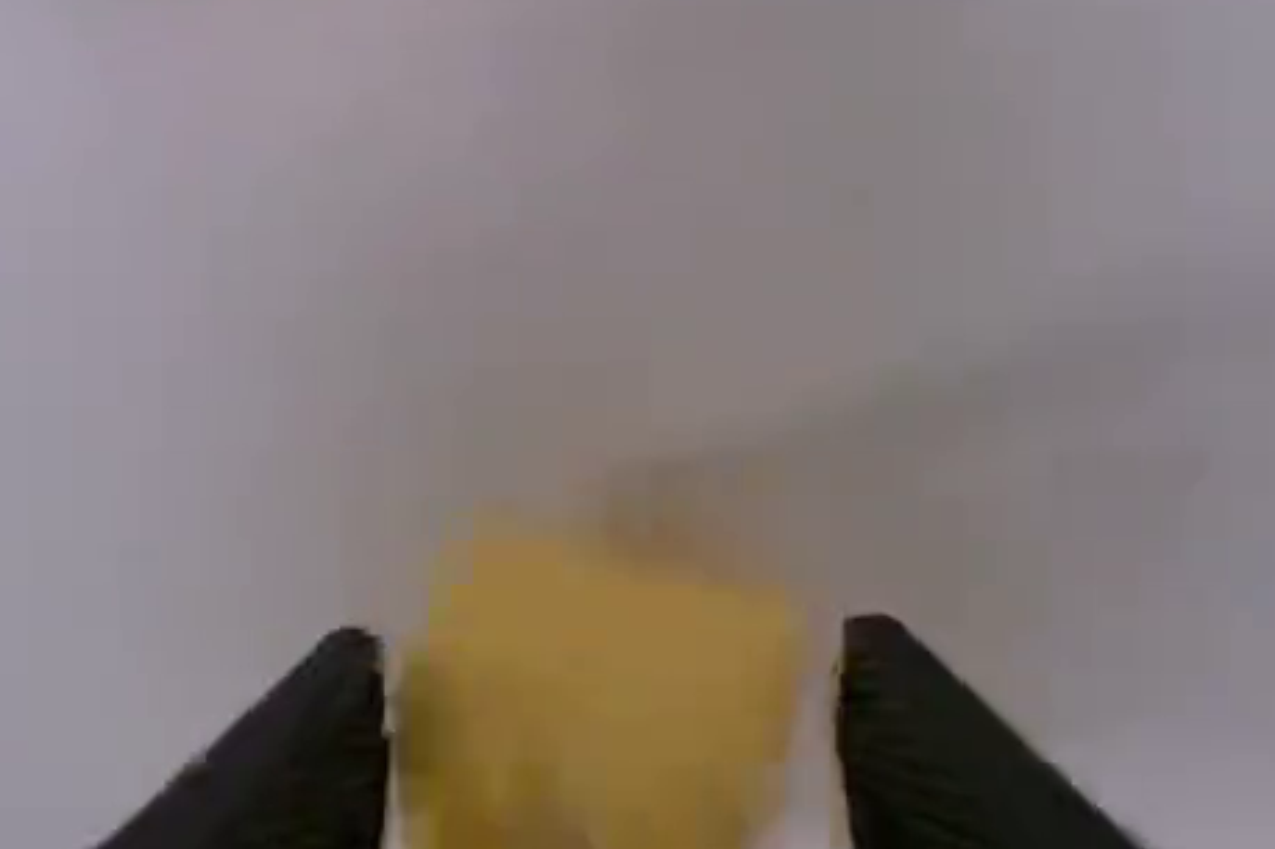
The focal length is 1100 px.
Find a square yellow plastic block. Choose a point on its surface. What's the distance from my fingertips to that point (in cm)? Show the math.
Where the fingertips would meet: at (618, 685), depth ~ 9.5 cm
Square yellow plastic block: at (597, 702), depth ~ 8.8 cm
Forward = object depth - fingertip depth = 8.8 - 9.5 = -0.7 cm
Right of the fingertips ~ -0.2 cm
Down from the fingertips ~ -0.1 cm
Distance = sqrt(forward**2 + right**2 + down**2) = sqrt((-0.7)**2 + (-0.2)**2 + (-0.1)**2) = 0.7 cm
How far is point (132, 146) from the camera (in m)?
0.106
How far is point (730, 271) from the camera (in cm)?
10.7
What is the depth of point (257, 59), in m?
0.102
